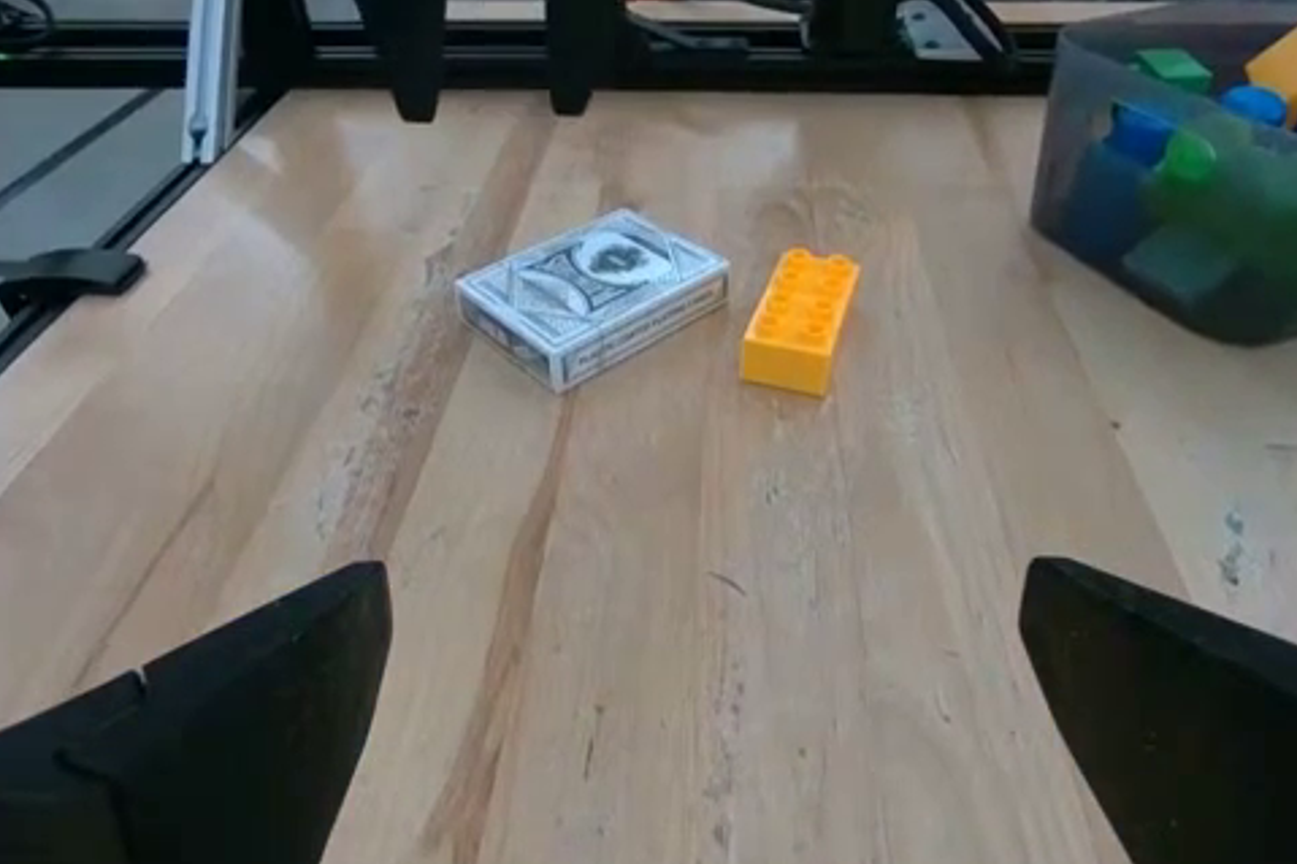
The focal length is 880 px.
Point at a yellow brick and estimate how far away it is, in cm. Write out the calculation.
Pixel: (800, 318)
Edge pixels: (756, 309), (839, 330)
Apparent size = √((839 - 756)² + (330 - 309)²) = 86 px
True size ≈ 3.1 cm
Depth = focal length × true size / apparent size = 880 × 3.1 / 86 = 31.7 cm
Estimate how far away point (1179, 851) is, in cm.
8.1
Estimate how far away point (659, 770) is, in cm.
21.5
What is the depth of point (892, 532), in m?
0.270
